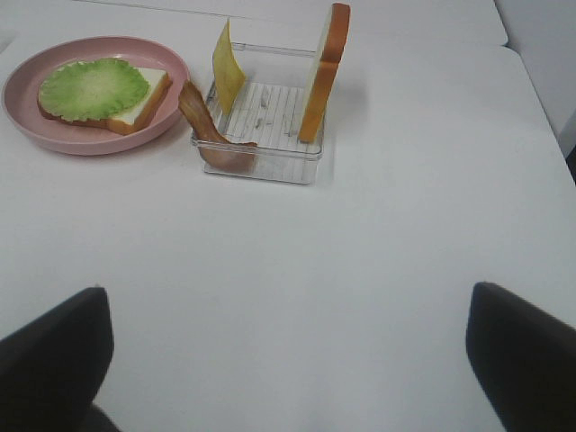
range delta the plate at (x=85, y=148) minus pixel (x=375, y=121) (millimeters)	-86
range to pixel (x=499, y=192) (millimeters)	485
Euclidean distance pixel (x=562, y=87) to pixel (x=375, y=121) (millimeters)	227
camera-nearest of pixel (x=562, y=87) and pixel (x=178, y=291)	pixel (x=178, y=291)
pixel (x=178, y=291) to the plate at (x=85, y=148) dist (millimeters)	190
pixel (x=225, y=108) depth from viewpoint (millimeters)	533
